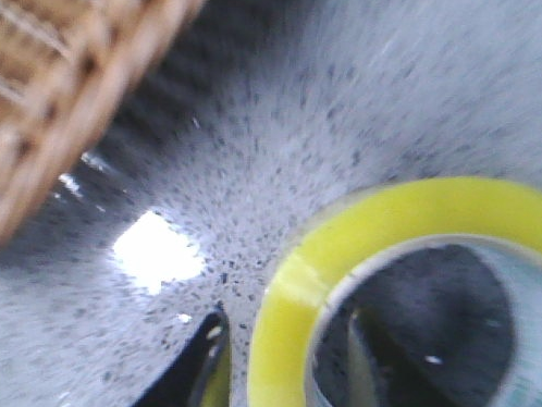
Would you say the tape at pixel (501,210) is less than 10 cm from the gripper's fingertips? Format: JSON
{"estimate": true}
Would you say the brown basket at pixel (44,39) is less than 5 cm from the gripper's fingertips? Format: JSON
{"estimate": false}
